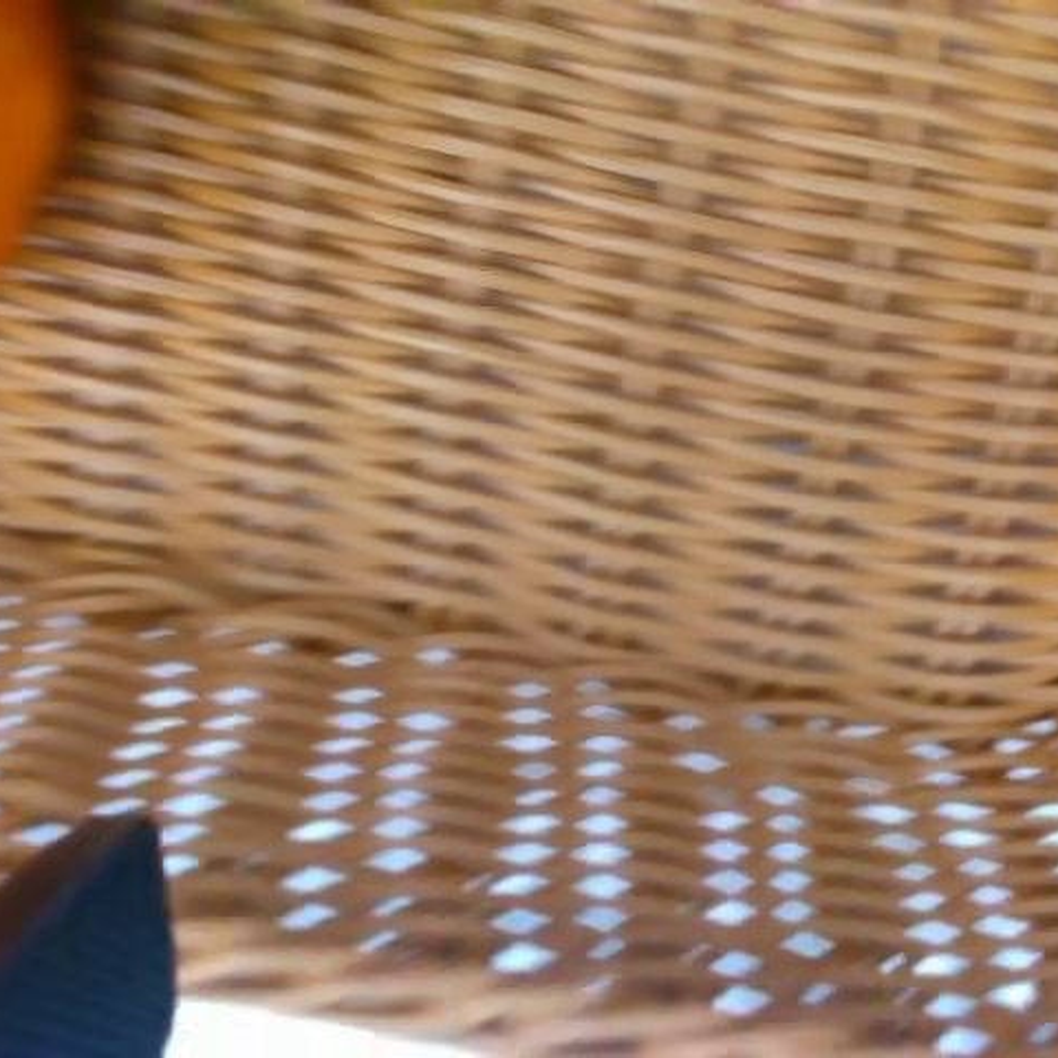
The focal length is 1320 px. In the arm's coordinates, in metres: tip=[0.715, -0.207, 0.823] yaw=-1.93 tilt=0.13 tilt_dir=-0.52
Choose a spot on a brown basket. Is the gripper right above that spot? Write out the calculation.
Brown basket: pixel (627, 490)
Where the gripper would land: (596, 579)
Offset right in the image ~ 0.005 m
Offset up in the image ~ 0.014 m
Image right, in the arm's axes = (cos(yaw), sin(yaw)) = (cos(-1.93), sin(-1.93)) = (-0.352, -0.936)
Image up, in the arm's axes = (-sin(yaw), cos(yaw)) = (0.936, -0.352)
Move = offset right * image right + offset up * image up = 0.005 * (-0.352, -0.936) + 0.014 * (0.936, -0.352) = (0.011, -0.010) m
Goal = tip + move = (0.715, -0.207) + (0.011, -0.010) = (0.726, -0.217) m
Length of the move = sqrt(0.011**2 + (-0.010)**2) = 0.015 m
Lined up (within 0.02 m)? 0.015 < 0.02, so yes
